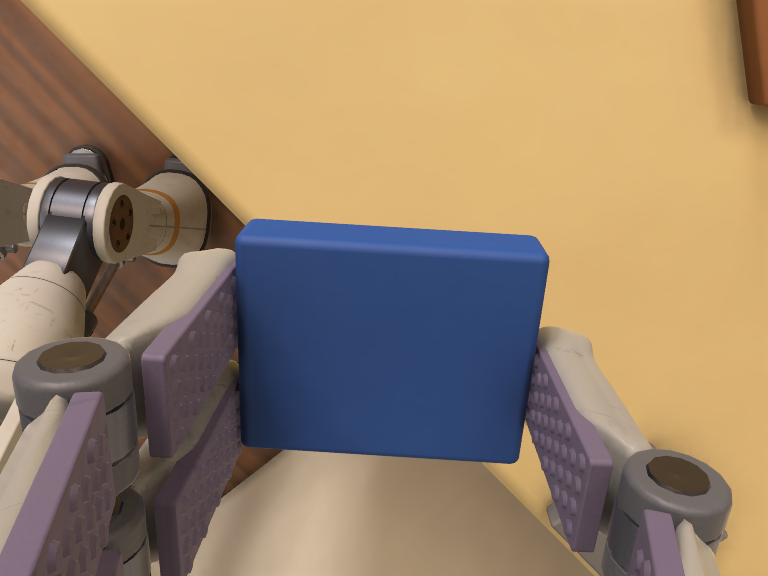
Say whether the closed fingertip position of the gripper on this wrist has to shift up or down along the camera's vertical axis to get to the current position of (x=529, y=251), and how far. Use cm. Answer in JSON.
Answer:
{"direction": "up", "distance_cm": 2.8}

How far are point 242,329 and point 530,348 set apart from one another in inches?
2.24

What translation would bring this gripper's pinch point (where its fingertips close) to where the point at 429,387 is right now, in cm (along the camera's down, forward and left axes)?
(-0.1, 0.3, -0.9)

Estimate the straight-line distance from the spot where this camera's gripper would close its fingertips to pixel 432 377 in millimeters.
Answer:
11

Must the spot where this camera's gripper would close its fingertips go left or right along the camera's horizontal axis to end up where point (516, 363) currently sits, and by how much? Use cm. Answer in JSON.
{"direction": "right", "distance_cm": 2.7}

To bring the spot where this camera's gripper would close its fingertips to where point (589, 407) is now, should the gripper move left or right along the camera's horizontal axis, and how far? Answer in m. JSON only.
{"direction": "right", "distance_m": 0.035}

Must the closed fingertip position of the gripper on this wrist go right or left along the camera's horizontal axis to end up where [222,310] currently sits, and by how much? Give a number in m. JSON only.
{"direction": "left", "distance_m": 0.030}

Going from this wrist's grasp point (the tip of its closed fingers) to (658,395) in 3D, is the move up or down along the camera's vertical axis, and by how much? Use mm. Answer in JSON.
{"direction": "down", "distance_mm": 28}

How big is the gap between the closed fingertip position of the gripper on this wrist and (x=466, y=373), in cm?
1.7

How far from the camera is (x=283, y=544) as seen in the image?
3.372ft

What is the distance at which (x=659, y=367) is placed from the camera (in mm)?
292

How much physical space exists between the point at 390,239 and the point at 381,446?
0.045 m

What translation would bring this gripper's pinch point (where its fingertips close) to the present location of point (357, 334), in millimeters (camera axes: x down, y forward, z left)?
(-12, -1, 5)

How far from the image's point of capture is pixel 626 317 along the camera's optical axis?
283mm

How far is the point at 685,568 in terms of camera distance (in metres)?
0.080

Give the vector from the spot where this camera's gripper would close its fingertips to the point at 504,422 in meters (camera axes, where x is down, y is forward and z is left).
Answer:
(0.007, 0.005, -0.025)

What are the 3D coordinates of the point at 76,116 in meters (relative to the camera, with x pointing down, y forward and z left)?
(-0.289, 1.108, 0.517)

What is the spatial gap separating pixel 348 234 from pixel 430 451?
0.162 ft

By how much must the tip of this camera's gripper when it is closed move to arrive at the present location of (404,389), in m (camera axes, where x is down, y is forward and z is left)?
(0.000, 0.003, -0.004)

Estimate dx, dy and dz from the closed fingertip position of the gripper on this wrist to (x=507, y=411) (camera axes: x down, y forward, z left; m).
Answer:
(0.004, 0.004, -0.026)
